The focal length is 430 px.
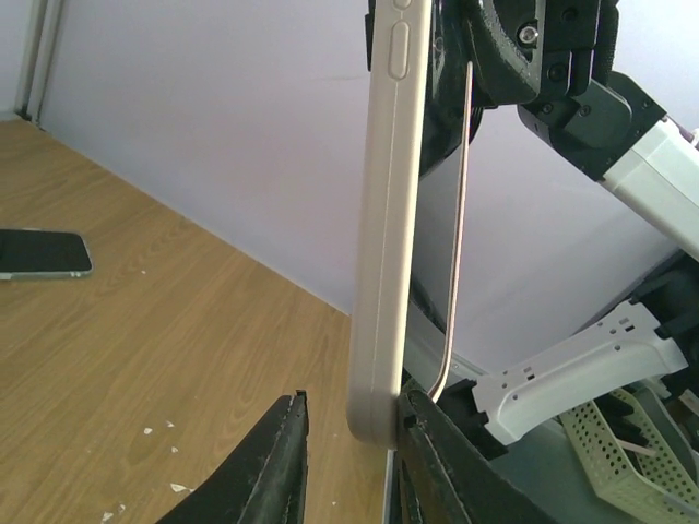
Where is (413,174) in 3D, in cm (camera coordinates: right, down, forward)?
(1.3, -1.9, 8.7)

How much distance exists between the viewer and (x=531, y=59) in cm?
16.7

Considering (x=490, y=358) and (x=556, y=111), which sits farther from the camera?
(x=490, y=358)

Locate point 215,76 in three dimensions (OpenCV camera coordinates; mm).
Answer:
(-198, -285, 639)

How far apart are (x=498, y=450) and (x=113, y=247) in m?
0.534

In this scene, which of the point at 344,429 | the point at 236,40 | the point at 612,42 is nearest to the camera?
the point at 612,42

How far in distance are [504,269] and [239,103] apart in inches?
19.84

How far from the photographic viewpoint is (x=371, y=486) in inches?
19.89

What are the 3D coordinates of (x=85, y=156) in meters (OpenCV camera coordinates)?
(-0.413, -0.173, 0.668)

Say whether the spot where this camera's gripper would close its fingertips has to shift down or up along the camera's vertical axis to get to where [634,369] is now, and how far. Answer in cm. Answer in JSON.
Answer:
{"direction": "down", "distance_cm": 6.3}

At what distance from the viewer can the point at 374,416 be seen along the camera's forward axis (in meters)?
0.091

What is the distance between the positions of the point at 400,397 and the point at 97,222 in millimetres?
609

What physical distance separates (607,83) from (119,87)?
67.7 cm

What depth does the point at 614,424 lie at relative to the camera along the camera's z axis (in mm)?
862

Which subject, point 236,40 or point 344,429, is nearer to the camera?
point 344,429

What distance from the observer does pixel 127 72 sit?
652 mm

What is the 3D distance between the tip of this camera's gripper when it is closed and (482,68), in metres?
0.131

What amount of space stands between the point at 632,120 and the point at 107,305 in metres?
0.528

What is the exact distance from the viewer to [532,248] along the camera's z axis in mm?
700

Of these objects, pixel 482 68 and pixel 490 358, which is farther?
pixel 490 358

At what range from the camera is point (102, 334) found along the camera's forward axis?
460mm

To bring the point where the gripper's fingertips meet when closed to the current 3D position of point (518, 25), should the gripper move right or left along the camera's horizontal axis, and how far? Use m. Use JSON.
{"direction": "right", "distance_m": 0.066}

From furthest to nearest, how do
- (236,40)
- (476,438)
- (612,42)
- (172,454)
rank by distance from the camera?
(236,40), (476,438), (172,454), (612,42)

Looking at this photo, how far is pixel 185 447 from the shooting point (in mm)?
419

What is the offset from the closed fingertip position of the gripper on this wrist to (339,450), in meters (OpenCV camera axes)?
(-0.011, 0.189, 0.424)

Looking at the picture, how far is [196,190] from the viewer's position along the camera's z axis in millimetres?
722

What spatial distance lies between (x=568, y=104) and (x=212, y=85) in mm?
542
